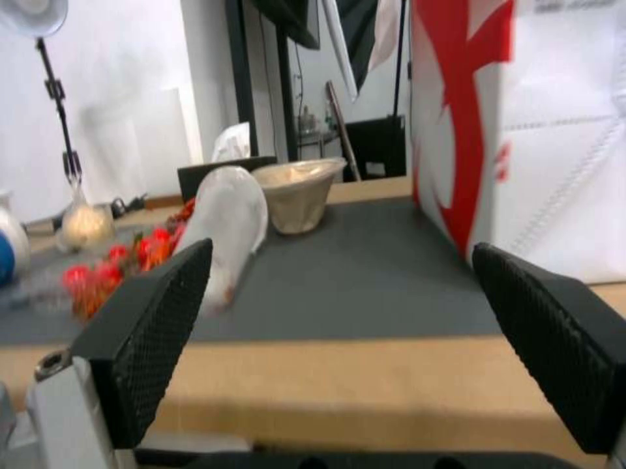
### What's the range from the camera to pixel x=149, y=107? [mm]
About 857 millimeters.

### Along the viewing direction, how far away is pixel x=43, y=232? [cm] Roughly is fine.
Depth: 80 centimeters.

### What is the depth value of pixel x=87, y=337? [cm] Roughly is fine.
Depth: 7 centimeters.

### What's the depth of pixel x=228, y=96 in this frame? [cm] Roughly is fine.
Around 104 centimeters.

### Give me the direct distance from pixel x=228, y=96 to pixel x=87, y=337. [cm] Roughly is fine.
Approximately 106 centimeters.

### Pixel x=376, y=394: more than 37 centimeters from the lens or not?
no

